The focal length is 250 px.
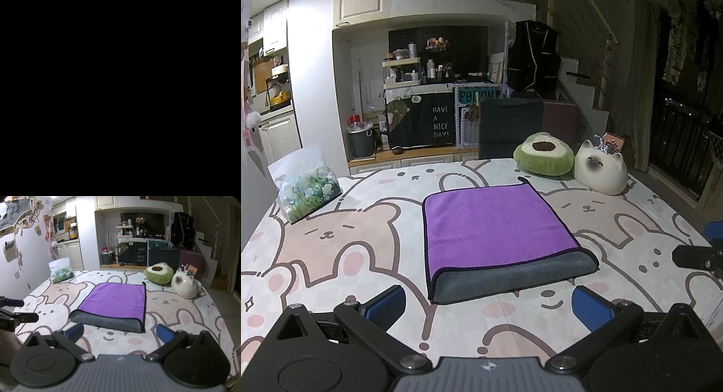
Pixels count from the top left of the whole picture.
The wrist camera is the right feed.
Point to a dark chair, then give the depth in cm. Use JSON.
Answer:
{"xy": [509, 126], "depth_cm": 140.0}

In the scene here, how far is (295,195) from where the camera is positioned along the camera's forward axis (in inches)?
20.07

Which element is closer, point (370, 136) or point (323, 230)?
point (323, 230)

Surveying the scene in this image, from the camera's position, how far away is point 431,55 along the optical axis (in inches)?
77.78

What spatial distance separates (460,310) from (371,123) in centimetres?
222.8

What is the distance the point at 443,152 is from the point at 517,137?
3.252 feet

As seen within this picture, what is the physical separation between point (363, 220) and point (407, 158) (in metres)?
1.761

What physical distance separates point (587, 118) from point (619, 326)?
104.46 inches

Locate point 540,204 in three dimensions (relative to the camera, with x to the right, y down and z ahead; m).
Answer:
(0.136, 0.019, 0.588)

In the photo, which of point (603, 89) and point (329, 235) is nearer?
point (329, 235)

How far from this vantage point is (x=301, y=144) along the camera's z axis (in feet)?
6.159

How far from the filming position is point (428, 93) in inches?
80.78

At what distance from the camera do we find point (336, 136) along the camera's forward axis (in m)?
1.940

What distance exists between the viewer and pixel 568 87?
2.156 m

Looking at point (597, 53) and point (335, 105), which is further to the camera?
point (597, 53)

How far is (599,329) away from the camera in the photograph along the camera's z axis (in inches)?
2.71

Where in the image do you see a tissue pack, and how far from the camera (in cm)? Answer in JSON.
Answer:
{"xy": [306, 191], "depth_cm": 53.9}

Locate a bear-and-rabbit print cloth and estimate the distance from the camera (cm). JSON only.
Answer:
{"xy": [353, 238], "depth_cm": 47.5}

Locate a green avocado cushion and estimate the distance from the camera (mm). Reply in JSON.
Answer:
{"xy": [543, 153], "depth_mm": 687}

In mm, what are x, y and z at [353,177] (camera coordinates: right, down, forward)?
(-398, -67, 718)

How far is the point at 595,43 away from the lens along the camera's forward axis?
198.6 cm
